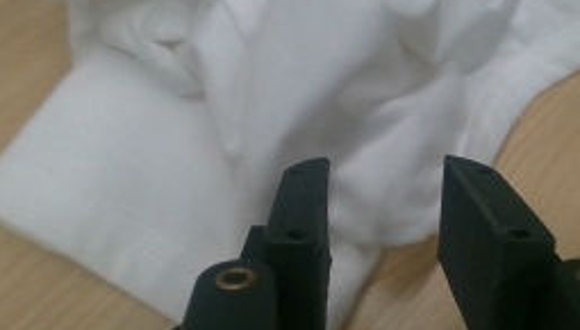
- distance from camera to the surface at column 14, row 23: 9.1 in
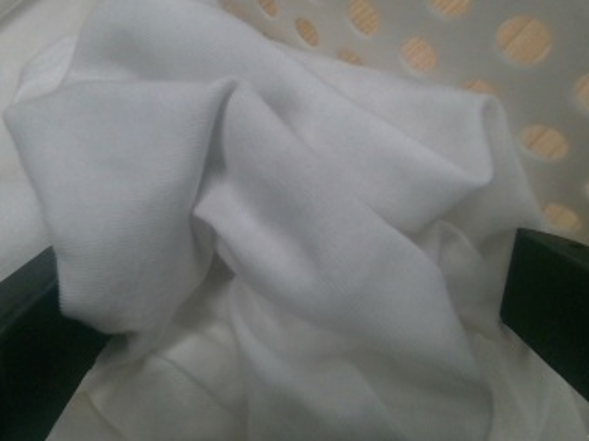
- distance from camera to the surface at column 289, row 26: 3.6 in
